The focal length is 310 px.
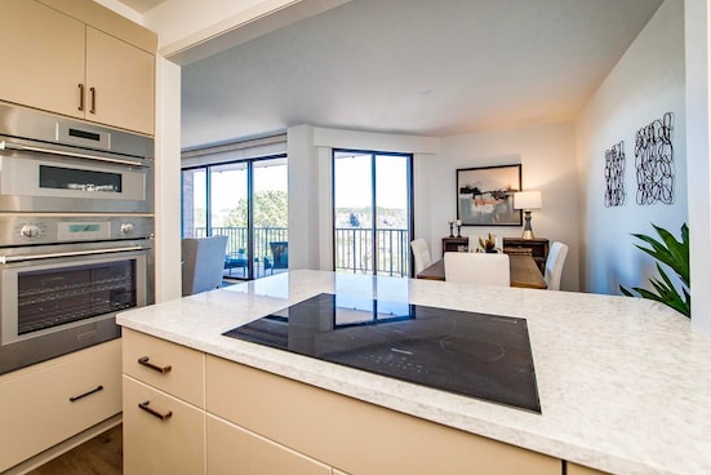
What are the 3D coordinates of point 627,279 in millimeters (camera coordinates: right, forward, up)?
(2190, 2568, -329)

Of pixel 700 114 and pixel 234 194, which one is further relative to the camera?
pixel 234 194

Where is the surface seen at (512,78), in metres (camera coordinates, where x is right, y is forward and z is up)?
(1.47, 2.89, 1.50)

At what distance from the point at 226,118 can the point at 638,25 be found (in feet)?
13.4

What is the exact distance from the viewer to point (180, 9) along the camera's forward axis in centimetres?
167

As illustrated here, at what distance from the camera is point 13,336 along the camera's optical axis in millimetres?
1301

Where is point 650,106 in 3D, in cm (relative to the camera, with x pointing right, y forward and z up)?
(199, 210, 89)

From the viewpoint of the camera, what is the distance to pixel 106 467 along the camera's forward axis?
1463mm

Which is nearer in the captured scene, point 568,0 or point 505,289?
point 505,289

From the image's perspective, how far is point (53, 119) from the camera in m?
1.37

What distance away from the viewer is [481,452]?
55cm

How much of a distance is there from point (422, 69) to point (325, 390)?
2754 millimetres

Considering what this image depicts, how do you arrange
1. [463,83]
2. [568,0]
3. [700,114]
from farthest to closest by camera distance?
[463,83], [568,0], [700,114]

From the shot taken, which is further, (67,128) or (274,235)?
(274,235)

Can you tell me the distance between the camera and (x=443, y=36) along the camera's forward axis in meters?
2.17

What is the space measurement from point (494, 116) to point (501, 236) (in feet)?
5.68

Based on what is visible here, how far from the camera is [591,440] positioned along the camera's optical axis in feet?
1.54

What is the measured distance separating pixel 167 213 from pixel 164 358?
1130mm

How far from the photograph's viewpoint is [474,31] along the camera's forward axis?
2113 millimetres

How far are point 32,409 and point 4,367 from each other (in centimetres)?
24

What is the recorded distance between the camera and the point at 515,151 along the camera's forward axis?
4582mm

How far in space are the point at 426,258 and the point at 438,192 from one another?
1.86 meters

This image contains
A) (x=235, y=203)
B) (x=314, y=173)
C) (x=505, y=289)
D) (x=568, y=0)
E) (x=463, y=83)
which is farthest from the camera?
(x=235, y=203)
